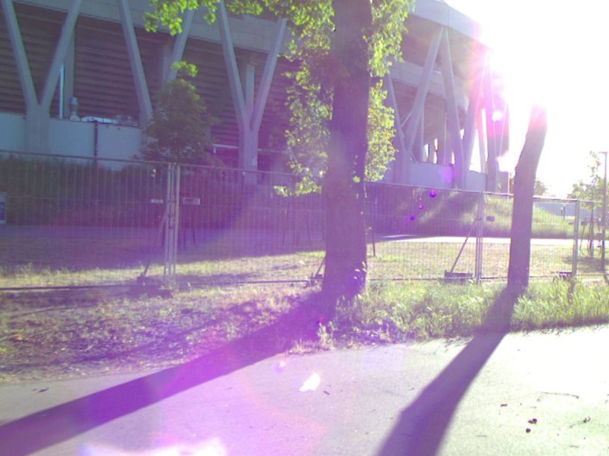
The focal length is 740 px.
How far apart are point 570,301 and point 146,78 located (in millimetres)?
62119

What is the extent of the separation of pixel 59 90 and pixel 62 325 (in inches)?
2213

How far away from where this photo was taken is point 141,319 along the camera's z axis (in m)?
8.52

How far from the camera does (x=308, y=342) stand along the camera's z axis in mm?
8018

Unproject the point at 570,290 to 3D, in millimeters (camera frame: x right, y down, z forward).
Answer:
(4658, 1039, 12466)

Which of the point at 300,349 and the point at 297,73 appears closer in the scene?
the point at 300,349

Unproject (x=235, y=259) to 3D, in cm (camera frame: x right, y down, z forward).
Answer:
(-178, 81, 1988)

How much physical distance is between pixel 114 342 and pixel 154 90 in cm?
1706

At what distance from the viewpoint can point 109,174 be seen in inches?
1958

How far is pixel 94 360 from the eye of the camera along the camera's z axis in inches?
271

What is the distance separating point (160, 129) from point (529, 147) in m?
13.0

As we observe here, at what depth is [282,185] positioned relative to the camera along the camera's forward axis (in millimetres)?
10148

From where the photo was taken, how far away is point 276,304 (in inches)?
374

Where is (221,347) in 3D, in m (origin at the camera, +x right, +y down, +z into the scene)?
(-0.81, 1.15, 7.51)

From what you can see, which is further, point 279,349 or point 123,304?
point 123,304

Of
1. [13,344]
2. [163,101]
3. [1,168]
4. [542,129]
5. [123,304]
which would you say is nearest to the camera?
[13,344]

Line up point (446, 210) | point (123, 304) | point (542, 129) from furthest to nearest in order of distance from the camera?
point (446, 210)
point (542, 129)
point (123, 304)

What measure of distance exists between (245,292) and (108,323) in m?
3.36

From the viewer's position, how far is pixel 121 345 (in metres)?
7.40

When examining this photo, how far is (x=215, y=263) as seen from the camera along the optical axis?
60.2ft

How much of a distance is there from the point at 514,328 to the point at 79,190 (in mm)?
40362

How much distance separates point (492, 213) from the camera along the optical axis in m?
15.5

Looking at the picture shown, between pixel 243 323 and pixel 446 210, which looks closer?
pixel 243 323
